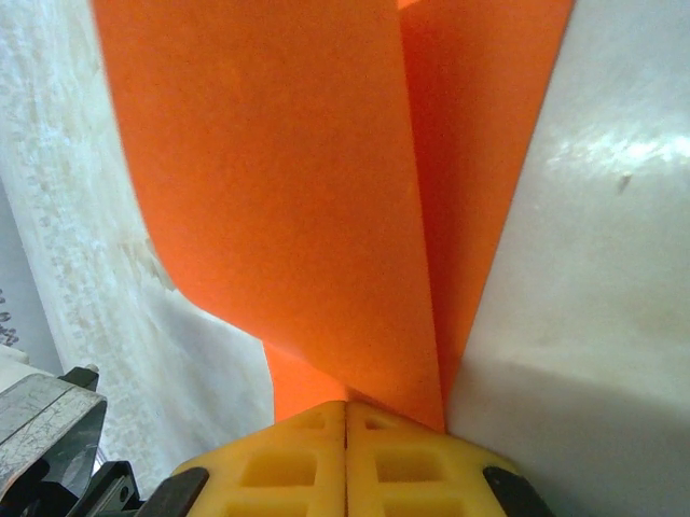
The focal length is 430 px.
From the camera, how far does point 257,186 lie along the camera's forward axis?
7.4cm

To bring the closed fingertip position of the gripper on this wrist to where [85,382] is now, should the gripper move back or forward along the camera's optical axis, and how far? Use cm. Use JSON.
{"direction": "forward", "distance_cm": 4.6}

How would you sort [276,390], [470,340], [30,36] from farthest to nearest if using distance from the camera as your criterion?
1. [30,36]
2. [276,390]
3. [470,340]

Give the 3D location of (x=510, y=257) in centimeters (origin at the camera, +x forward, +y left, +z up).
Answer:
(5.7, -2.2, 0.1)

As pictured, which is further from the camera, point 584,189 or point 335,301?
point 335,301

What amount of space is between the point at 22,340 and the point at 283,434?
0.688 m

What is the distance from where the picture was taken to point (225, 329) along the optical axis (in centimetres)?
13.3

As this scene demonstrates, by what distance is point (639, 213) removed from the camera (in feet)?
0.147

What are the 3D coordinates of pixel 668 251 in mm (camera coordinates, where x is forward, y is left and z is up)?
(44, -34, 1)

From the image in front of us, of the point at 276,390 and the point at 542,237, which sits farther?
the point at 276,390

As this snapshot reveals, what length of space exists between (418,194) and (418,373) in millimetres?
31

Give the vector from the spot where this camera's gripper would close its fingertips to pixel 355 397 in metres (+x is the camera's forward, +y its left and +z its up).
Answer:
(-0.006, -0.001, 0.007)

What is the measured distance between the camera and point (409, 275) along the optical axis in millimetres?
66

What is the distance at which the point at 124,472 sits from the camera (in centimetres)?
18.1

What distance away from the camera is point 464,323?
0.065m

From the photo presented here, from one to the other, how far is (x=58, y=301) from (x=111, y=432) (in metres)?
0.141

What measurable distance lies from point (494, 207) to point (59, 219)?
0.327 metres

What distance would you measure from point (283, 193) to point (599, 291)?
4.8cm

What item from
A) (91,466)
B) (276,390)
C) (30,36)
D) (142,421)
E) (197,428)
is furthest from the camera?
(142,421)

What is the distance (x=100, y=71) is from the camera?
0.154 metres

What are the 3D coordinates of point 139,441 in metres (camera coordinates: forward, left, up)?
(0.301, 0.147, -0.128)

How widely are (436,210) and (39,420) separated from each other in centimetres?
11.7

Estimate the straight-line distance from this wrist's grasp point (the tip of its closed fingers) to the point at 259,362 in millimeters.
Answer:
39

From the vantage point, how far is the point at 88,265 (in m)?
0.263

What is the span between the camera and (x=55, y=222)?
0.313 m

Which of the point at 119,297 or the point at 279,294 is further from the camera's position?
the point at 119,297

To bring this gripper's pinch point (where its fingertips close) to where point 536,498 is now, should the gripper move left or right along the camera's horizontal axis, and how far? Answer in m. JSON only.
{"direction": "right", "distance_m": 0.025}
